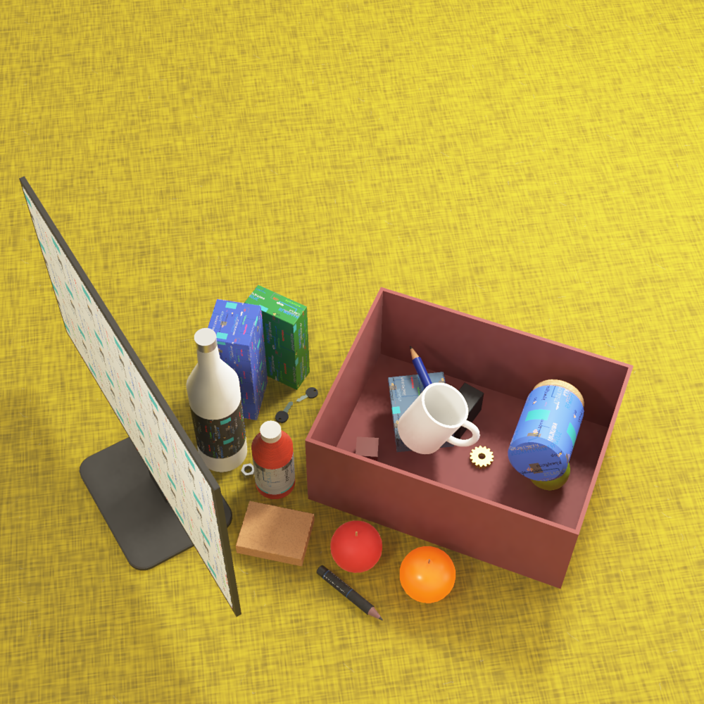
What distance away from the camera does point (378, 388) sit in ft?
6.555

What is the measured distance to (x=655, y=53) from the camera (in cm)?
247.9

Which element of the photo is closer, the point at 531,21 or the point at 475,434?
the point at 475,434

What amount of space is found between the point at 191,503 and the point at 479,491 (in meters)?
0.509

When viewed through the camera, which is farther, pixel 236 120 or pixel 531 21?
pixel 531 21

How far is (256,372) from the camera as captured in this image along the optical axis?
189.6 centimetres

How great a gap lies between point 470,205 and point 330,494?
26.30 inches

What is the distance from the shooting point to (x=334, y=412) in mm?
1839

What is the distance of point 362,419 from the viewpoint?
1.962 meters

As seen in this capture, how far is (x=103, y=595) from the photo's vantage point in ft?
5.865

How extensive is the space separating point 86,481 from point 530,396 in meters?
0.689

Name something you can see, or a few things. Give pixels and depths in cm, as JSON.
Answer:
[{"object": "nut", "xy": [247, 467], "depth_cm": 190.9}, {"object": "gear", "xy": [479, 461], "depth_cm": 190.7}]

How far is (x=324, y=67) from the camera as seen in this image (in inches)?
96.50

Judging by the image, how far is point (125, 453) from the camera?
1917 mm

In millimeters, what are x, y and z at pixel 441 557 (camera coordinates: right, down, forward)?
(126, 291, 1749)

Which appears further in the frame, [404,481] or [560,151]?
[560,151]

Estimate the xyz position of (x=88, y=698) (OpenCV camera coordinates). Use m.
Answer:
(-0.363, 0.477, 1.699)

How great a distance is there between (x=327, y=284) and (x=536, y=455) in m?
0.538
